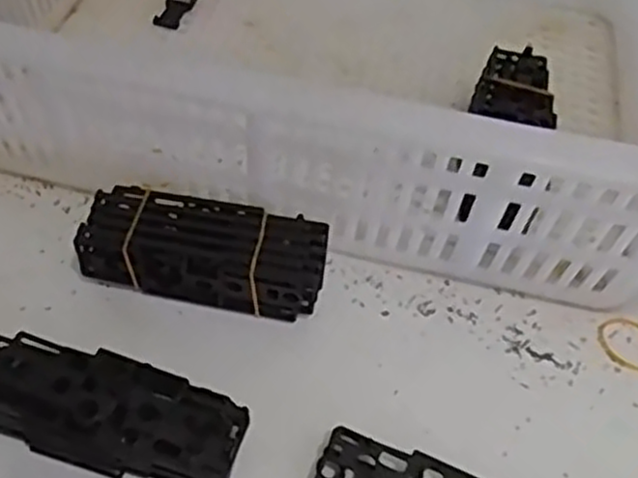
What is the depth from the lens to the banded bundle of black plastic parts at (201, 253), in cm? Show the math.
Edge pixels: (77, 228), (323, 275)
Actual span across the view ≈ 13.6 cm
Span in pixels = √((323 - 77)² + (275 - 228)²) = 250 px
Focal length ≈ 760 px
Distance from the camera = focal length × actual span / span in pixels = 760 × 13.6 / 250 = 41.3 cm
